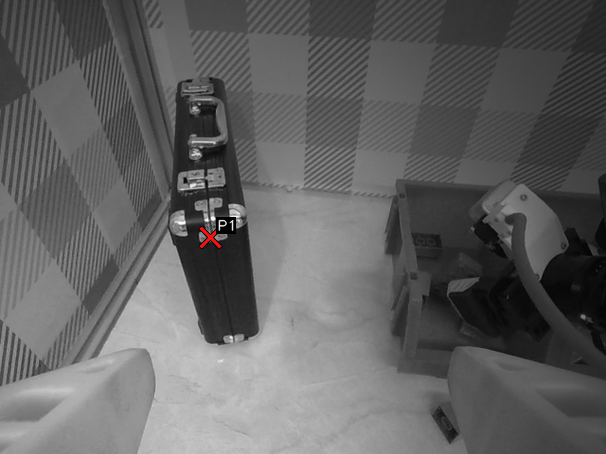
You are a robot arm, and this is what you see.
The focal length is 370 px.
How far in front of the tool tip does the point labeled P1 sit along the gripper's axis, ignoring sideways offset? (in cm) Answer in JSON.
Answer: {"value_cm": 20.8}
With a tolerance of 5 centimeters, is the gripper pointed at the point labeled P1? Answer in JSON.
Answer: {"value": false}
